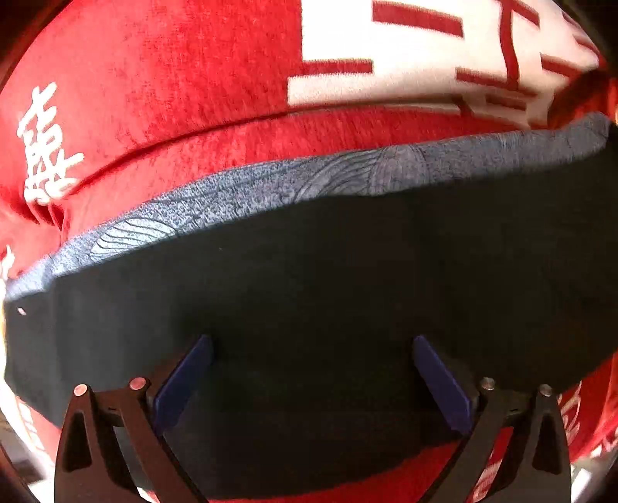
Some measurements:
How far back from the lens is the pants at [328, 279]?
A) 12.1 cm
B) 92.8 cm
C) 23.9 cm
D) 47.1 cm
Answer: A
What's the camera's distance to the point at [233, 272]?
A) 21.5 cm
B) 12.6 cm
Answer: B
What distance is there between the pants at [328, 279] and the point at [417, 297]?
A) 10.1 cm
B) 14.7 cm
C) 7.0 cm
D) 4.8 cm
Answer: D
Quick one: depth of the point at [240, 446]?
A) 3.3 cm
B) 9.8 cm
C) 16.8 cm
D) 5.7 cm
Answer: B
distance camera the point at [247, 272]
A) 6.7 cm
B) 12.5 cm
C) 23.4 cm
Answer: B
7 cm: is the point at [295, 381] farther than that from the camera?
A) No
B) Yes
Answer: B
